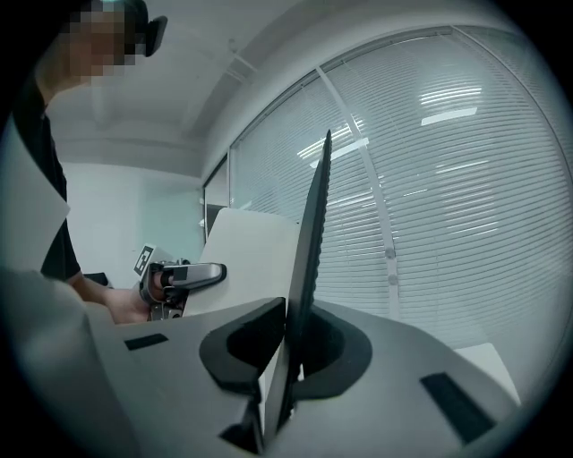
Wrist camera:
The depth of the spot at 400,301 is 15.6 inches.
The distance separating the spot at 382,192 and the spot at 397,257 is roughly 10.2 inches.
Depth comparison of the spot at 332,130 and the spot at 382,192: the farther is the spot at 332,130.
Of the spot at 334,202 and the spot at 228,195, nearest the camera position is the spot at 334,202.
